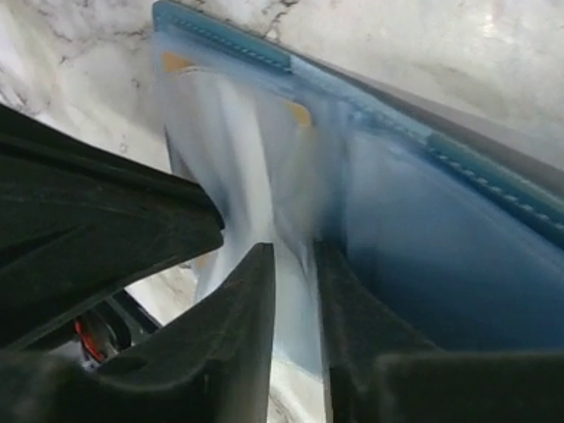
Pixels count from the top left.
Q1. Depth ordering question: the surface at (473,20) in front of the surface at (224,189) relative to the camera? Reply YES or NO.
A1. YES.

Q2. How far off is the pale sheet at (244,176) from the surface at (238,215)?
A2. 0.014 m.

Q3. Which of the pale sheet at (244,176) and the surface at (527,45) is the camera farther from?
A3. The pale sheet at (244,176).

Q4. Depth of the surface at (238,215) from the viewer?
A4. 0.168 m.

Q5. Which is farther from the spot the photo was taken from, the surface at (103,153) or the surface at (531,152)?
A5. The surface at (103,153).

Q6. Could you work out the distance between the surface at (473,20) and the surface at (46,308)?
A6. 0.133 m.

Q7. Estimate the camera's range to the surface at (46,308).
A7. 0.162 m.

